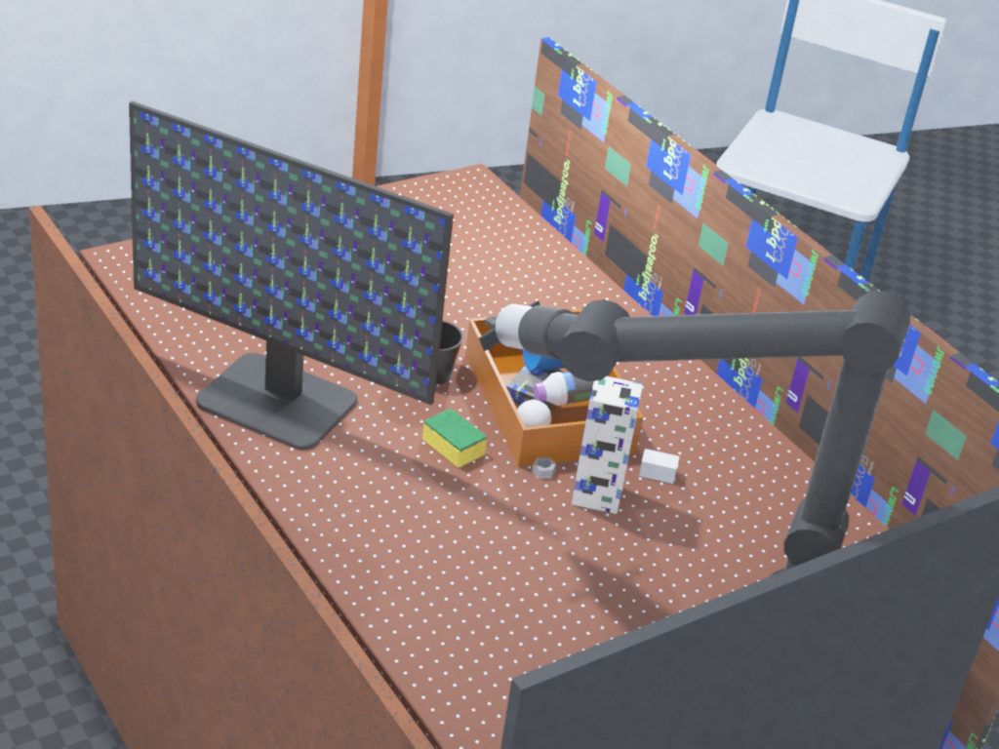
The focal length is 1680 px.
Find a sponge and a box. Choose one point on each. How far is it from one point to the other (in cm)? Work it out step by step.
Sponge: pixel (455, 437), depth: about 261.3 cm
Box: pixel (606, 444), depth: about 249.5 cm
Offset in the image plane: about 22.8 cm
Depth offset = 261.3 - 249.5 = 11.8 cm
Total distance = sqrt(offset in the image plane^2 + depth offset^2) = sqrt(22.8^2 + 11.8^2) = 25.7 cm
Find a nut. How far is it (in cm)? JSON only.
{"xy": [543, 467], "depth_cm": 263.8}
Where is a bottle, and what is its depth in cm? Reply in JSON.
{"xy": [563, 389], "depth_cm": 269.4}
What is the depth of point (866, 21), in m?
4.45
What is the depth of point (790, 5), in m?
4.51
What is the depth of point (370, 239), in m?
2.43
